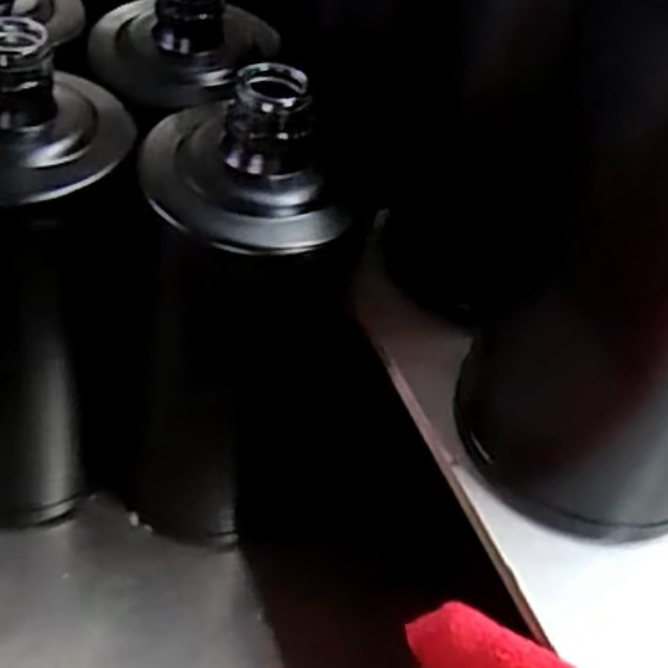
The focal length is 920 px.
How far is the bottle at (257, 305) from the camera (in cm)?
33.6
